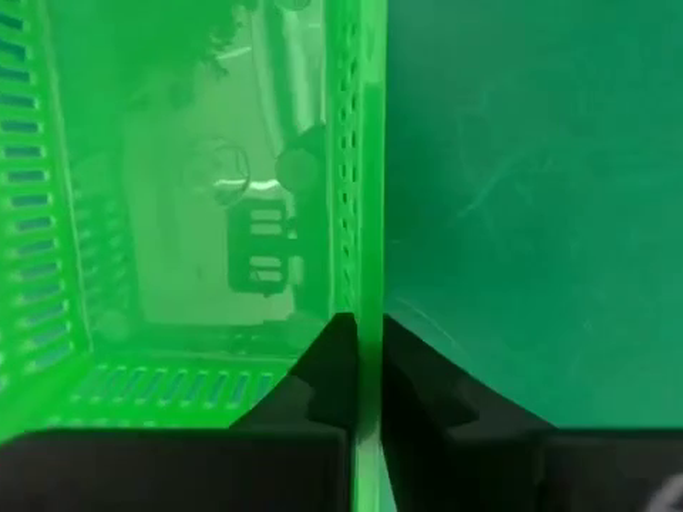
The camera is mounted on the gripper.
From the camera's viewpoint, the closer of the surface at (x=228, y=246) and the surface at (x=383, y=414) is the surface at (x=383, y=414).
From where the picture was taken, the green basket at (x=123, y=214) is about 142 millimetres away.
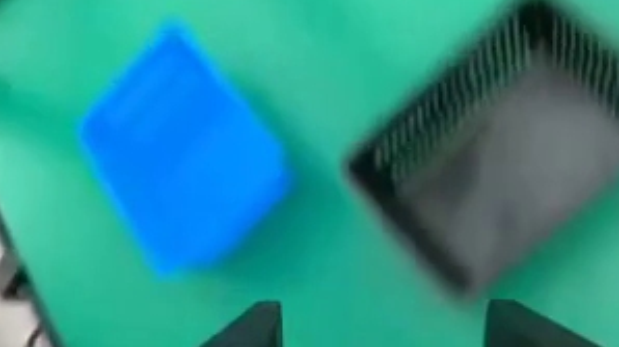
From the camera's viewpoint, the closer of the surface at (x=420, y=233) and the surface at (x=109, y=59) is the surface at (x=420, y=233).
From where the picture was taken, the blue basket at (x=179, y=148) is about 533 millimetres away.
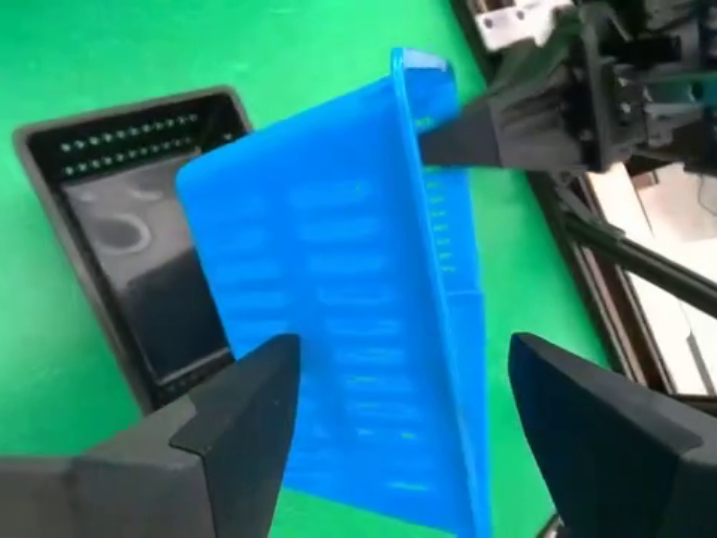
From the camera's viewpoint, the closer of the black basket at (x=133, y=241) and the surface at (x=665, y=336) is the black basket at (x=133, y=241).
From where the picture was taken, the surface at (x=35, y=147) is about 229 millimetres away.
